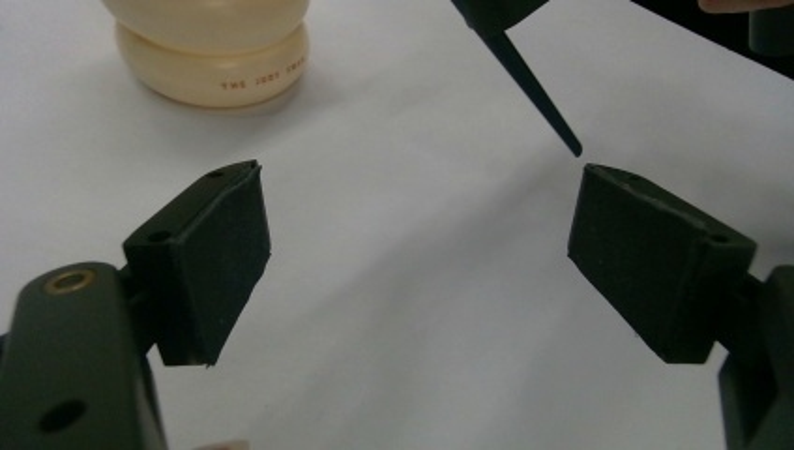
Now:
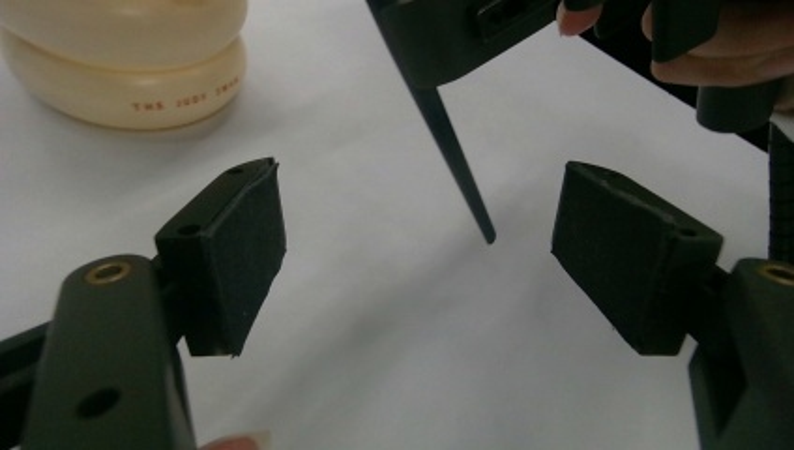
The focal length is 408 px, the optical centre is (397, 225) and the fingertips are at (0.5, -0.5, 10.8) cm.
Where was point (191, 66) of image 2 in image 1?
[267, 48]
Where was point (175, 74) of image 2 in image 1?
[253, 55]
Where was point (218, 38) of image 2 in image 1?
[288, 21]
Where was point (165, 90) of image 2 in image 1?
[244, 71]
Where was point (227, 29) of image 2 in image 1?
[295, 13]
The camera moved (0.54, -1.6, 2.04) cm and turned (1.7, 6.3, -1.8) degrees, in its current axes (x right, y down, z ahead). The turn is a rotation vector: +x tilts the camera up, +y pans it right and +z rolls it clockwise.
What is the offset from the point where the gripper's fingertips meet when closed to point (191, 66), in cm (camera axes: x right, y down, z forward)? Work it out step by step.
Same point in image 1: (267, 48)
Lens distortion: small
Without the rotation = (267, 48) rotated by (-1.7, -6.3, 1.8) degrees = (223, 50)
Disparity in x = 223 − 191 = 32 px
Pixels from centre = 223 − 397 = -174 px
Depth = (focal length × move right − pixels from centre × move ahead) / disparity = (408 × 0.54 − (-174) × 2.04) / 32 = (220.32 − (-354.96)) / 32 = 575.28 / 32 = 18.0 cm
Right of the camera = (x − centre x) × depth / focal length = (191 − 397) × 18.0 / 408 = -9.1 cm
Down from the camera = (y − centre y) × depth / focal length = (66 − 225) × 18.0 / 408 = -7.0 cm
From the fingertips = (right, down, depth) − fingertips = (-9.1, -7.0, 18.0) − (0.5, -0.5, 10.8) = (-9.6, -6.5, 7.2) cm
Is that point where the fingertips would close? no
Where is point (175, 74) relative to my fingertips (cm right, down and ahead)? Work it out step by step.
Same point in image 1: (253, 55)
Lens distortion: small
Without the rotation = (253, 55) rotated by (-1.7, -6.3, 1.8) degrees = (208, 56)
Disparity in x = 208 − 175 = 33 px
Pixels from centre = 208 − 397 = -189 px
Depth = (focal length × move right − pixels from centre × move ahead) / disparity = (408 × 0.54 − (-189) × 2.04) / 33 = (220.32 − (-385.56)) / 33 = 605.88 / 33 = 18.4 cm
Right of the camera = (x − centre x) × depth / focal length = (175 − 397) × 18.4 / 408 = -10.0 cm
Down from the camera = (y − centre y) × depth / focal length = (74 − 225) × 18.4 / 408 = -6.8 cm
From the fingertips = (right, down, depth) − fingertips = (-10.0, -6.8, 18.4) − (0.5, -0.5, 10.8) = (-10.5, -6.3, 7.6) cm
Is that point where the fingertips would close? no
